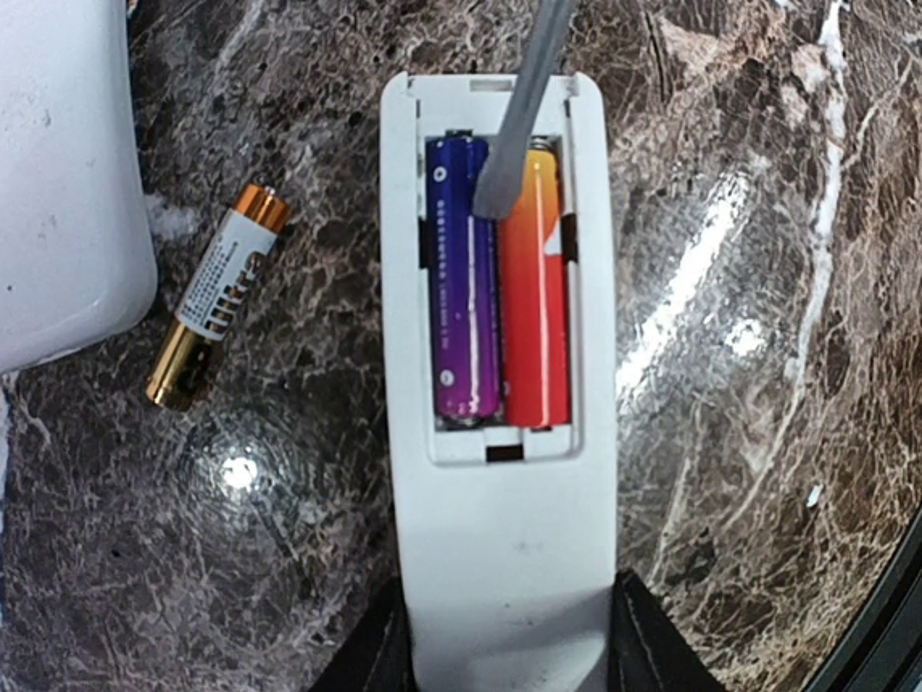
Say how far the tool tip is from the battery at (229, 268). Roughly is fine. roughly 0.08 m
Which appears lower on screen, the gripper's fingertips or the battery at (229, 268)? the gripper's fingertips
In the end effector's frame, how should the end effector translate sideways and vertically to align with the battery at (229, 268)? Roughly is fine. left by 0.05 m; up by 0.06 m
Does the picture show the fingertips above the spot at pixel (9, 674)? yes
